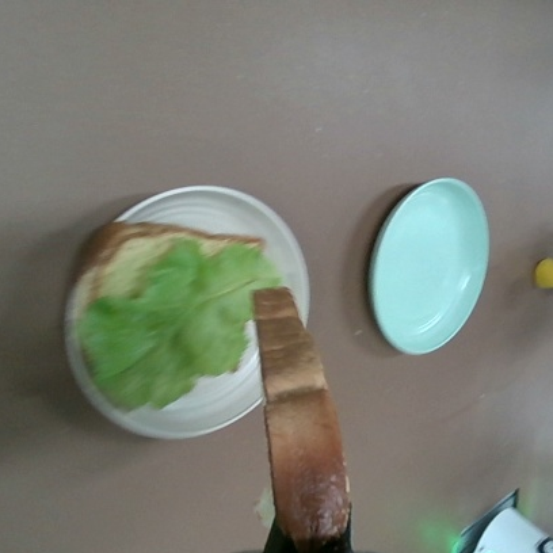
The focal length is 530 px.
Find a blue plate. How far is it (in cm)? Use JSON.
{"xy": [430, 258], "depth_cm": 62.1}
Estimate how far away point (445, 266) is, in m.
0.643
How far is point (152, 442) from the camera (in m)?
0.438
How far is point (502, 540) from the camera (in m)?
0.903
